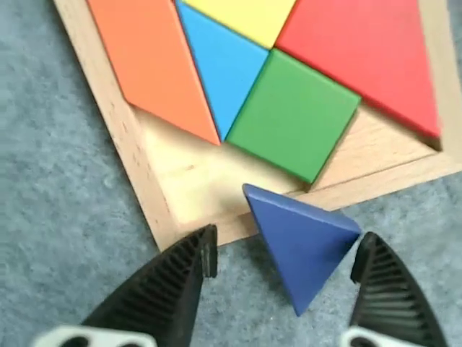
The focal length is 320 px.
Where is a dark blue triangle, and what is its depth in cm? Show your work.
Position in the image: (307, 238)
Edges: (269, 251), (347, 216)
Apparent size = sqrt((347 - 269)**2 + (251 - 216)**2) = 85 px
Physical size ~ 3.1 cm
Distance = focal length * physical size / apparent size = 320 * 3.1 / 85 = 11.7 cm
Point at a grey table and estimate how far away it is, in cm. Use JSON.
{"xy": [58, 216], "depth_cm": 12.4}
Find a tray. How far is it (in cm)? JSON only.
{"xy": [137, 155], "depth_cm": 11.3}
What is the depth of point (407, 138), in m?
0.118
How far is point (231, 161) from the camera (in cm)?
12.1
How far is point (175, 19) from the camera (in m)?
0.102
